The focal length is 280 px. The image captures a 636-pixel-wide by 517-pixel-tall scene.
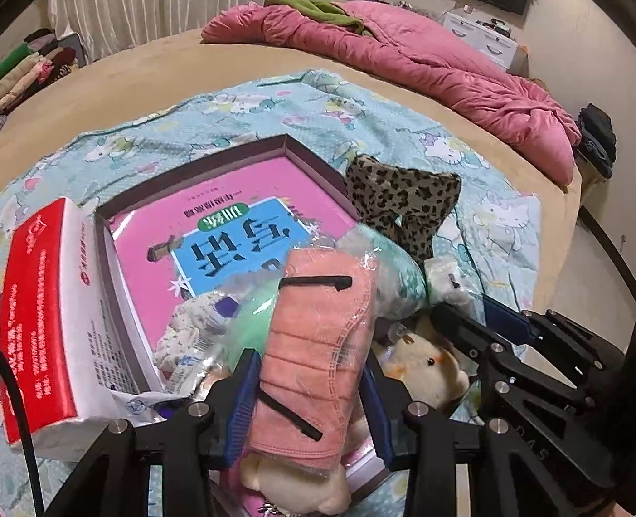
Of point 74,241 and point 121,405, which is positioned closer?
point 121,405

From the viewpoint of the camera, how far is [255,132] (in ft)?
1.148

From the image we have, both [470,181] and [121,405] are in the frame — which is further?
[470,181]

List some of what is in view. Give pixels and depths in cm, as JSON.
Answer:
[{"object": "yellow plush chick", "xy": [425, 367], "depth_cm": 14.6}, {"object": "dark shallow box", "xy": [320, 170], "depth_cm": 27.9}, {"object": "green ball", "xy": [249, 325], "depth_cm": 12.8}]

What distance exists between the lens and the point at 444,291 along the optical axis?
0.146 m

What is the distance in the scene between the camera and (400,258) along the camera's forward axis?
0.495ft

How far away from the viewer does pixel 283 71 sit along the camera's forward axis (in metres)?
0.535

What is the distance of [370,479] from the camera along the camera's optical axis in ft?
0.394

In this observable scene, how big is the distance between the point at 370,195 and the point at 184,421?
0.172 meters

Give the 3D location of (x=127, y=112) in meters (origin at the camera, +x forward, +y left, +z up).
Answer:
(0.390, 0.361, 0.294)

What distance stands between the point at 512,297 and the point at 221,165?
330 millimetres

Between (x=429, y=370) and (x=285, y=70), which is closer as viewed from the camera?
(x=429, y=370)

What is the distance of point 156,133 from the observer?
34.2 centimetres

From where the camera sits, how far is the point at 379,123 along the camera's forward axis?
1.201 ft

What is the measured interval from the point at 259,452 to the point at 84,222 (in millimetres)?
217

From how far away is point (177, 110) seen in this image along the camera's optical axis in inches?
15.24

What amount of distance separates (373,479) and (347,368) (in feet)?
0.291

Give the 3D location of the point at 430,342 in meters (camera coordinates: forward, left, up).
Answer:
(0.157, -0.070, -0.051)
